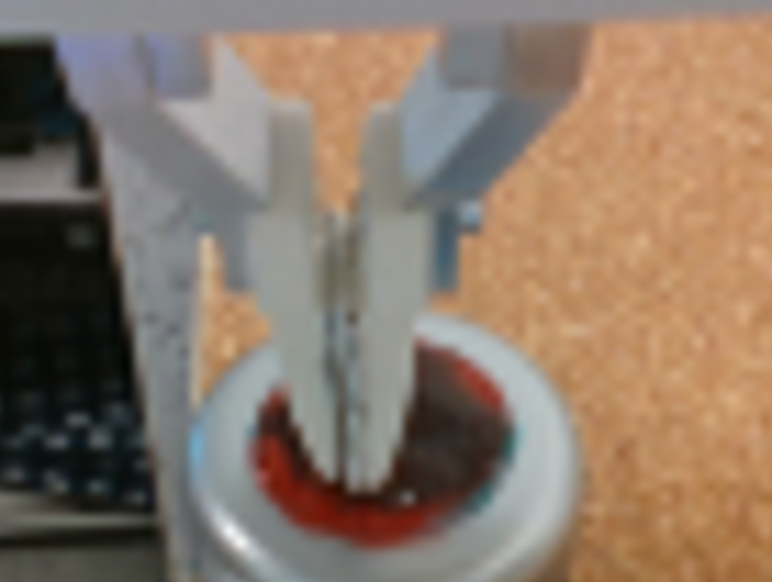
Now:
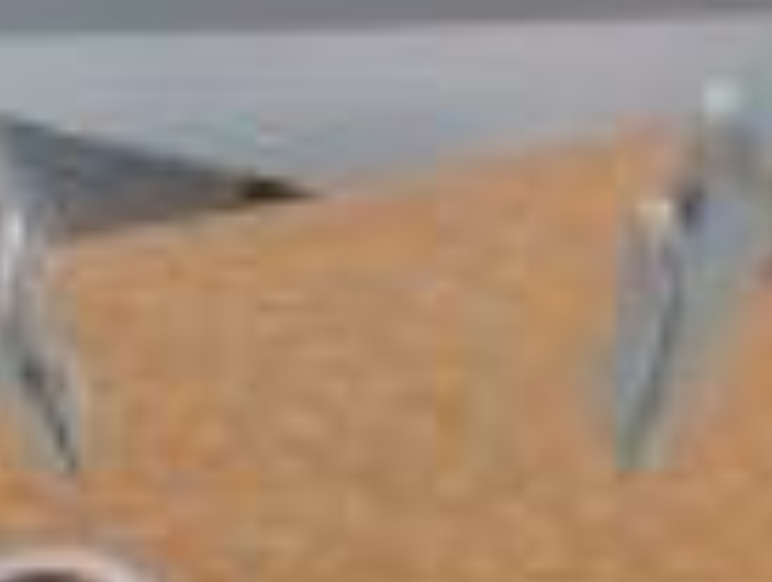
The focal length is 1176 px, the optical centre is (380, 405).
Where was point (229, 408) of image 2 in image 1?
[672, 220]
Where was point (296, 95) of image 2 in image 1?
out of view
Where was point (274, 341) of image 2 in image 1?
[744, 151]
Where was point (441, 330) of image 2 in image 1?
out of view
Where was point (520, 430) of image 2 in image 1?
out of view
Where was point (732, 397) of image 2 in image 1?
out of view
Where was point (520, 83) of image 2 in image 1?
out of view
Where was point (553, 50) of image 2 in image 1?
out of view
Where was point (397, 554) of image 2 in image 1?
out of view
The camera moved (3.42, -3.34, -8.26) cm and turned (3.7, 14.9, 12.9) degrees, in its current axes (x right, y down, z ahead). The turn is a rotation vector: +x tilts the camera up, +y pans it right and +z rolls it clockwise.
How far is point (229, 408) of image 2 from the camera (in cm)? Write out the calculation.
Same point in image 1: (672, 220)
Lens distortion: small
Corrected for the turn = (672, 220) rotated by (-3.7, -14.9, -12.9) degrees = (323, 276)
Parallax in y = 276 - 408 = -132 px
Pixels from centre = 276 - 405 = -129 px
Depth = (focal length · move down - pixels from centre · move ahead) / parallax = (1176 · (-3.34) - (-129) · (-8.26)) / (-132) = (-3927.84 - 1065.54) / (-132) = -4993.38 / (-132) = 37.8 cm
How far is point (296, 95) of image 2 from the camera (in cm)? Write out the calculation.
Same point in image 1: out of view, so can't triangulate
Estimated depth ≈ 57.4 cm
